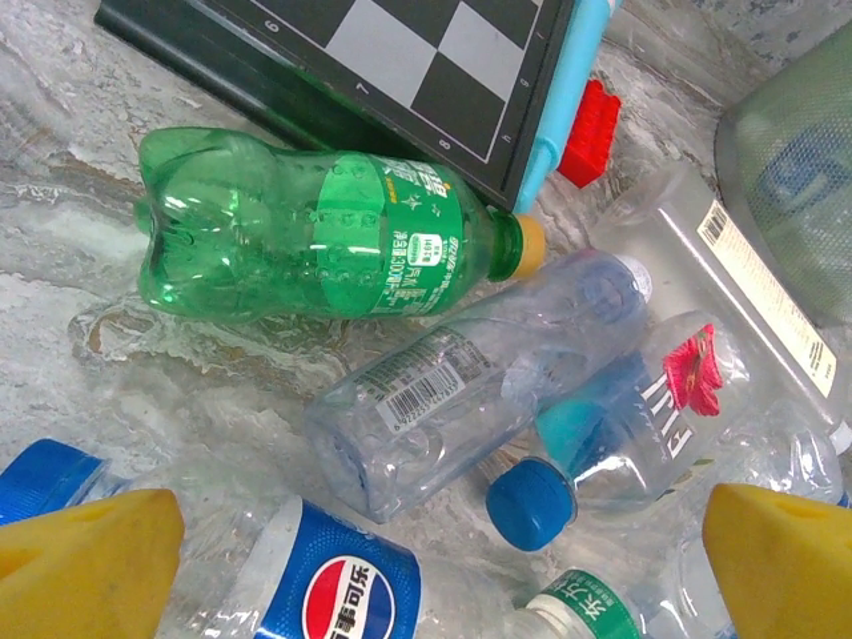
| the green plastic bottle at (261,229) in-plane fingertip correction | 5.2 cm to the left and 3.0 cm up |
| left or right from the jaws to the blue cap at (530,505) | Right |
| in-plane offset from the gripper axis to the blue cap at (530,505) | 3.4 cm to the right and 7.4 cm down |
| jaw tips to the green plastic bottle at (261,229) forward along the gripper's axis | 7.9 cm |
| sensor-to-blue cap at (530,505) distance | 19.4 cm |
